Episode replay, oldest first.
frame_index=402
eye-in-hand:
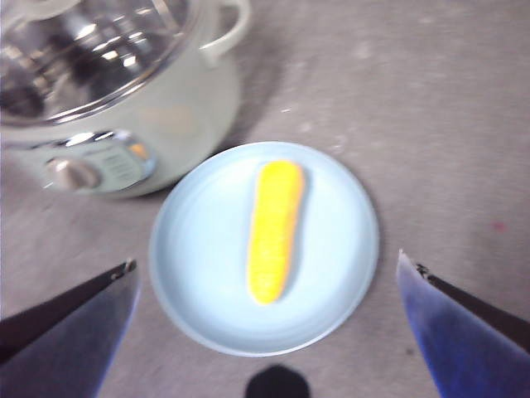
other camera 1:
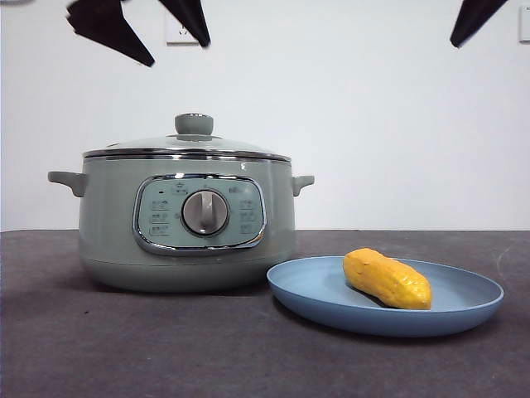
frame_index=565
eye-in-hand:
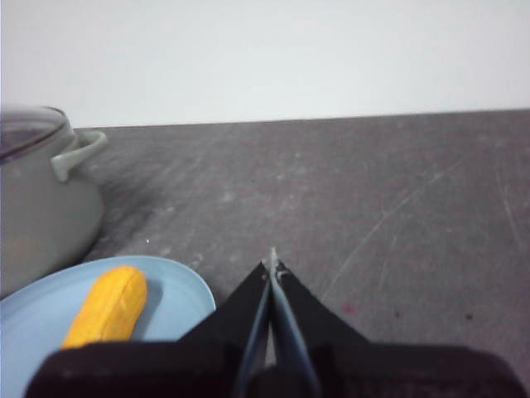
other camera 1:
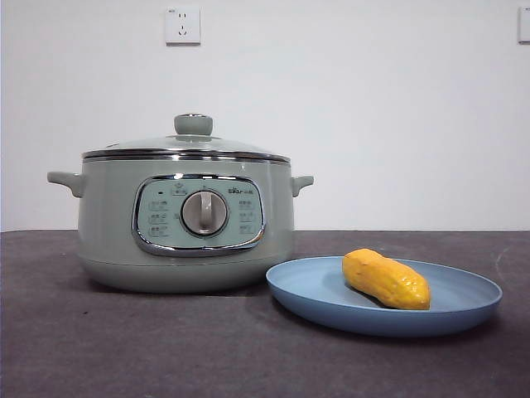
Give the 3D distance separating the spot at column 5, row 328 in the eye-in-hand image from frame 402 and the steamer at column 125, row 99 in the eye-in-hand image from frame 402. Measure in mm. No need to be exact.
249 millimeters
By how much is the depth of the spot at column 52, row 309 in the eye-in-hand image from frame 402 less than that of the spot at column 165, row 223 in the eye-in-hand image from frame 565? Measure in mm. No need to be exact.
379 millimeters
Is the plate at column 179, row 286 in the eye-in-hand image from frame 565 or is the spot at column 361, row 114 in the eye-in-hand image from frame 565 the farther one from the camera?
the spot at column 361, row 114 in the eye-in-hand image from frame 565
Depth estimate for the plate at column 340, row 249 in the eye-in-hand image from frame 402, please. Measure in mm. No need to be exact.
330 millimeters
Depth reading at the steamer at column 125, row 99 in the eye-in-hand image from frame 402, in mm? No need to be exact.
287 millimeters
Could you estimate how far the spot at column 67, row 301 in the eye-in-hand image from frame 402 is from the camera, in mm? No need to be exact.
78 millimeters
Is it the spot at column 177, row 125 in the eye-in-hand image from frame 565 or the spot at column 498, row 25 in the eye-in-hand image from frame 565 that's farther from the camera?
the spot at column 177, row 125 in the eye-in-hand image from frame 565
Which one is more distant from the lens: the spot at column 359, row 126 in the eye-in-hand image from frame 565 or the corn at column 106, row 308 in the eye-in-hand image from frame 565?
the spot at column 359, row 126 in the eye-in-hand image from frame 565
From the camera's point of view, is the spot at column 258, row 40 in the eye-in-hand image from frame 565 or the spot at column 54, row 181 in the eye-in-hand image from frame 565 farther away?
the spot at column 258, row 40 in the eye-in-hand image from frame 565
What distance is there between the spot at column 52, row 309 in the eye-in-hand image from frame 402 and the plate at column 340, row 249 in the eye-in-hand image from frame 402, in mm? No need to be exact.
277 millimeters
